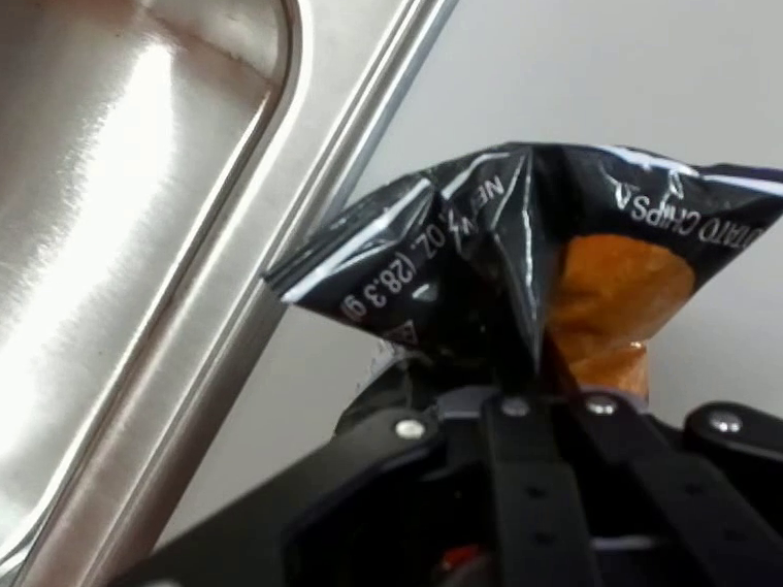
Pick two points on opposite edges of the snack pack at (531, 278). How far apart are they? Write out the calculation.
Physical size ~ 4.1 cm
Edges: (520, 356), (551, 144)
Apparent size = sqrt((551 - 520)**2 + (356 - 144)**2) = 214 px
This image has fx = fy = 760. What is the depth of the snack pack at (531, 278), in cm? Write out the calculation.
Depth = focal length * physical size / apparent size = 760 * 4.1 / 214 = 14.6 cm
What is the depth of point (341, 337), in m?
0.244
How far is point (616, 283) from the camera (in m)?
0.148
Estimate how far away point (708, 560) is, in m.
0.084
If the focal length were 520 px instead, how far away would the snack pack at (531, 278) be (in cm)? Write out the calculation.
Depth = focal length * physical size / apparent size = 520 * 4.1 / 214 = 10.0 cm
